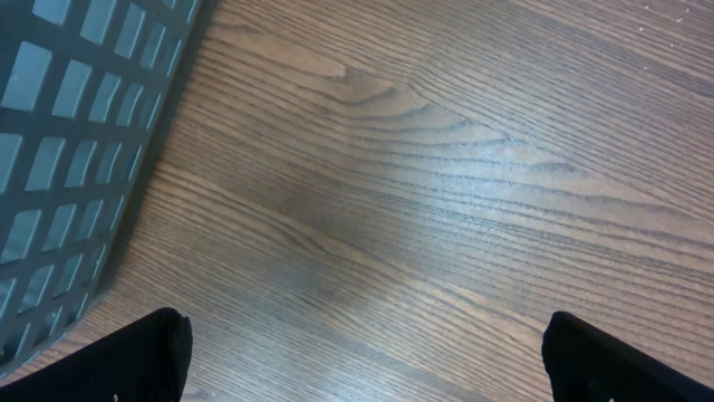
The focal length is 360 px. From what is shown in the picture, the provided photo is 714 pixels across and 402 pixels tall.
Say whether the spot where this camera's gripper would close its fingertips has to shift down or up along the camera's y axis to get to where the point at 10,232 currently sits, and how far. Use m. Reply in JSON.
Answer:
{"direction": "up", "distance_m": 0.020}

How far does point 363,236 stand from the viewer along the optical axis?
28.1cm

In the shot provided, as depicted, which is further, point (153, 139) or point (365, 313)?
point (365, 313)

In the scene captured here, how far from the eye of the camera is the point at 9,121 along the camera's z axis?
0.449ft

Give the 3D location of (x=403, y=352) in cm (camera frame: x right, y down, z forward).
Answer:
(3.5, 11.9, 28.6)

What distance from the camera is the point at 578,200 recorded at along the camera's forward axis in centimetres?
27.2

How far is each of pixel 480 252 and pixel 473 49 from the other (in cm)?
15.2

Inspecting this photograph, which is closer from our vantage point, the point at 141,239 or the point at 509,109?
the point at 509,109

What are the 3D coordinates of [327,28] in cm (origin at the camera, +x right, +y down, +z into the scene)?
(-2.4, -13.1, 27.1)

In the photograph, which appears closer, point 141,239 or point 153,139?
point 153,139

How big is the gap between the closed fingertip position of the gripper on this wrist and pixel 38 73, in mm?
158

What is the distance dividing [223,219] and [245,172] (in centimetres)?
4.1

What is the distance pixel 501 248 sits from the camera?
277 mm

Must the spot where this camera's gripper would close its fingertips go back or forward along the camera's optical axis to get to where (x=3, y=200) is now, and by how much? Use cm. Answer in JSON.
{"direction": "forward", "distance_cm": 5.4}

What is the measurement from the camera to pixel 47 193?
17.0cm

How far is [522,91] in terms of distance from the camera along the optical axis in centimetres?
26.8

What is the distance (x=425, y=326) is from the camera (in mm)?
284

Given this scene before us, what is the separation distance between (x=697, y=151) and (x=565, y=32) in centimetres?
13.2

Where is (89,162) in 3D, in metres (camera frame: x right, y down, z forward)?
(-0.144, -0.021, 0.192)

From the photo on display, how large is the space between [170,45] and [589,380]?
0.258 m

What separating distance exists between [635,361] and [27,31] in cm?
20.5

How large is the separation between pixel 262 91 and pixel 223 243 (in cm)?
12.3

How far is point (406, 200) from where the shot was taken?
0.277 metres

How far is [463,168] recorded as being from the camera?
27.4 cm

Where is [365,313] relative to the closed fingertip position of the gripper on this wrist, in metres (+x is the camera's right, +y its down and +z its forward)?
(0.006, 0.053, 0.190)
